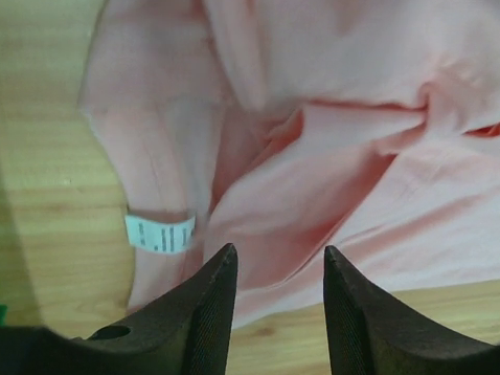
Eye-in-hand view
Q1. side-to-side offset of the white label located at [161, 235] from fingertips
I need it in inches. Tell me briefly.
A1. Roughly 2.4 in to the left for the white label located at [161, 235].

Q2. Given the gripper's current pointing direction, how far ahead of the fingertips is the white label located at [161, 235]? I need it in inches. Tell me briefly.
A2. Still 1.5 in.

